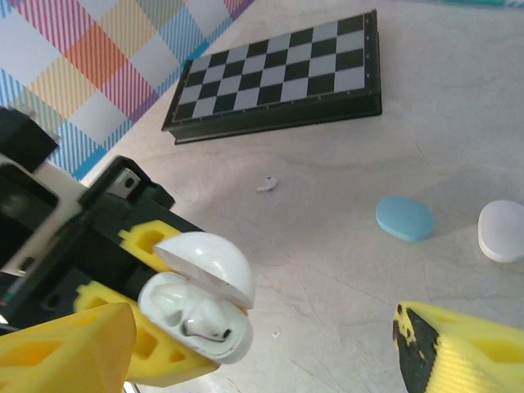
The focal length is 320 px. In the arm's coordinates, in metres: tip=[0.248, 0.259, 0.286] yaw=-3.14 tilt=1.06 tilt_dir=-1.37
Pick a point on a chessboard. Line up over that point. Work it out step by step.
Chessboard: at (312, 75)
Going straight down, the gripper lands at: (360, 376)
Gap right in the image ≈ 0.002 m
Gap up in the image ≈ 0.391 m
Image right, in the arm's axes = (cos(yaw), sin(yaw)) = (cos(-3.14), sin(-3.14)) = (-1.000, -0.002)
Image up, in the arm's axes = (-sin(yaw), cos(yaw)) = (0.002, -1.000)
Move = gap right × image right + gap up × image up = 0.002 × (-1.000, -0.002) + 0.391 × (0.002, -1.000) = (-0.001, -0.391) m
Target = tip + move = (0.248, 0.259) + (-0.001, -0.391) = (0.247, -0.132) m
Distance to move = √((-0.001)² + (-0.391)²) = 0.391 m
Lined up before the move (within 0.02 m)? 0.391 ≥ 0.02, so no
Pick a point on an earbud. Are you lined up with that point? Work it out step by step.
Earbud: at (206, 322)
Going straight down, the gripper lands at: (360, 376)
Gap right in the image ≈ -0.029 m
Gap up in the image ≈ 0.004 m
Image right, in the arm's axes = (cos(yaw), sin(yaw)) = (cos(-3.14), sin(-3.14)) = (-1.000, -0.002)
Image up, in the arm's axes = (-sin(yaw), cos(yaw)) = (0.002, -1.000)
Move = gap right × image right + gap up × image up = -0.029 × (-1.000, -0.002) + 0.004 × (0.002, -1.000) = (0.029, -0.004) m
Target = tip + move = (0.248, 0.259) + (0.029, -0.004) = (0.277, 0.255) m
Distance to move = √(0.029² + (-0.004)²) = 0.029 m
Lined up (within 0.02 m)? 0.029 ≥ 0.02, so no
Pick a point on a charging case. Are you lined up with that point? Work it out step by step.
Charging case: at (211, 268)
Going straight down, the gripper lands at: (360, 376)
Gap right in the image ≈ -0.022 m
Gap up in the image ≈ 0.020 m
Image right, in the arm's axes = (cos(yaw), sin(yaw)) = (cos(-3.14), sin(-3.14)) = (-1.000, -0.002)
Image up, in the arm's axes = (-sin(yaw), cos(yaw)) = (0.002, -1.000)
Move = gap right × image right + gap up × image up = -0.022 × (-1.000, -0.002) + 0.020 × (0.002, -1.000) = (0.022, -0.020) m
Target = tip + move = (0.248, 0.259) + (0.022, -0.020) = (0.270, 0.239) m
Distance to move = √(0.022² + (-0.020)²) = 0.030 m
Lined up (within 0.02 m)? 0.030 ≥ 0.02, so no
